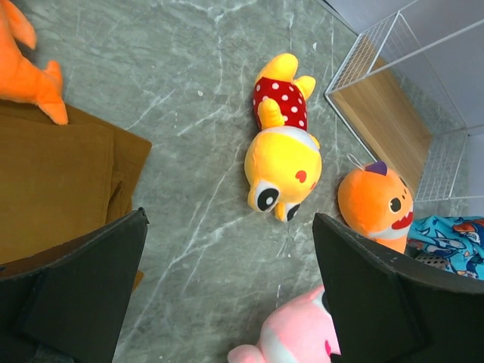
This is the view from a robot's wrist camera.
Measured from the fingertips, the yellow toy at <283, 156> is 20 centimeters away.
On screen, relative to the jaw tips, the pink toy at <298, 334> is lower.
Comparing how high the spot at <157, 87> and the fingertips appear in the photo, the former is higher.
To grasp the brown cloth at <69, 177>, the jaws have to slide left.
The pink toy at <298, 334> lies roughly 21 centimeters from the fingertips.
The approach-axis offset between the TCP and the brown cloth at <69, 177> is 7 centimeters.
